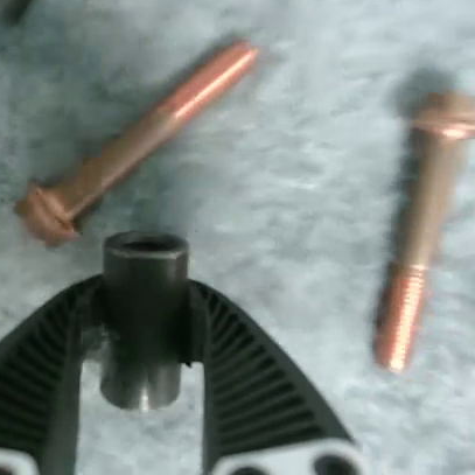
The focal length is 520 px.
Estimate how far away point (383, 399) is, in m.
0.144
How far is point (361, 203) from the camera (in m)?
0.144
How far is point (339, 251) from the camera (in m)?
0.143
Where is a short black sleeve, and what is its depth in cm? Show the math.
Pixel: (144, 318)
Endpoints: (145, 410), (147, 232)
Apparent span = √((147 − 145)² + (410 − 232)²) = 178 px
Actual span ≈ 3.9 cm
Depth = focal length × actual span / apparent span = 520 × 3.9 / 178 = 11.4 cm
